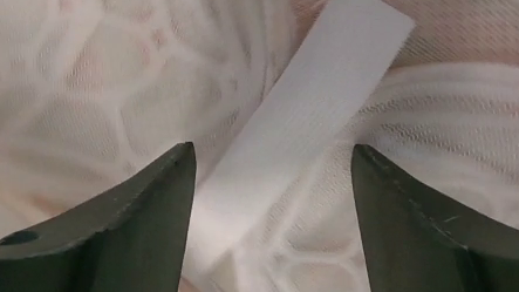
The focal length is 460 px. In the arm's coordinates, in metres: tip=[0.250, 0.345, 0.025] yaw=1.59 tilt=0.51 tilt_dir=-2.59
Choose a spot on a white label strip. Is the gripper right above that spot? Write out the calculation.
White label strip: at (301, 100)
Where the gripper would land: (266, 147)
Gap right in the picture ≈ 0.012 m
Gap up in the picture ≈ 0.020 m
Picture right, in the arm's axes = (cos(yaw), sin(yaw)) = (cos(1.59), sin(1.59)) = (-0.019, 1.000)
Picture up, in the arm's axes = (-sin(yaw), cos(yaw)) = (-1.000, -0.019)
Move = gap right × picture right + gap up × picture up = 0.012 × (-0.019, 1.000) + 0.020 × (-1.000, -0.019) = (-0.020, 0.012) m
Target = tip + move = (0.250, 0.345) + (-0.020, 0.012) = (0.230, 0.357) m
Distance to move = √((-0.020)² + 0.012²) = 0.023 m
Lined up (within 0.02 m)? 0.023 ≥ 0.02, so no
